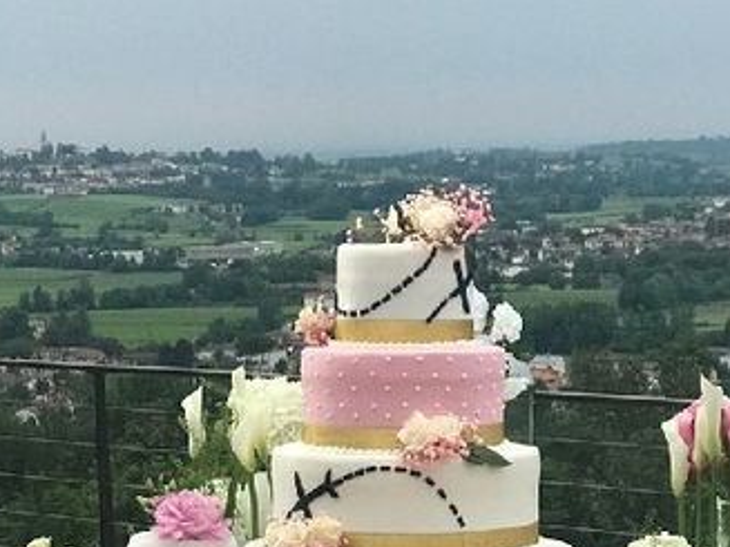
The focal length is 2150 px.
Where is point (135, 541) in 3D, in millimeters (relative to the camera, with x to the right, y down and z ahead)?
(-369, 430, 3429)

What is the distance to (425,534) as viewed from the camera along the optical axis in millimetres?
3156

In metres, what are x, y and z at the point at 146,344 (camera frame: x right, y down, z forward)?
(-0.75, 0.24, 7.36)

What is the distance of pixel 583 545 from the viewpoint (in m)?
6.44

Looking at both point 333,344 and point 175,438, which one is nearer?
point 333,344

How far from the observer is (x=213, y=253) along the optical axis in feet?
17.6

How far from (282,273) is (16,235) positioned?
798 centimetres

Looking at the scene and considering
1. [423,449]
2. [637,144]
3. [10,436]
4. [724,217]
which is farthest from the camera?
[637,144]

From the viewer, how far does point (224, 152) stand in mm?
8913

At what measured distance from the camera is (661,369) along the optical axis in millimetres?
5119

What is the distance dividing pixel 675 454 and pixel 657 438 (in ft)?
5.27

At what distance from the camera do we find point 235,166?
8.22 metres

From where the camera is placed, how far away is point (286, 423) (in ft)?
11.5

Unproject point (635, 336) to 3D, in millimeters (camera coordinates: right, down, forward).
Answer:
(682, 159, 5489)

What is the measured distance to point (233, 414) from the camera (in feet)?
11.7

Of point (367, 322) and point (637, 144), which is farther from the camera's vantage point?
point (637, 144)

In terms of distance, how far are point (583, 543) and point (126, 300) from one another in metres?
2.09

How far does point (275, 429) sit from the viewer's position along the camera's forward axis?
3.50m

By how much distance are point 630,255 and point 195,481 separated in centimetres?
321

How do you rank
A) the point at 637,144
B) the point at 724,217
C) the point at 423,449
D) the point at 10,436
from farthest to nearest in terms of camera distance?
the point at 637,144
the point at 724,217
the point at 10,436
the point at 423,449

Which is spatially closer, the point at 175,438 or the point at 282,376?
the point at 282,376

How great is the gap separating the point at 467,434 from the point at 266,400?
0.45m

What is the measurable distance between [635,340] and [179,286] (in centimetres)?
125
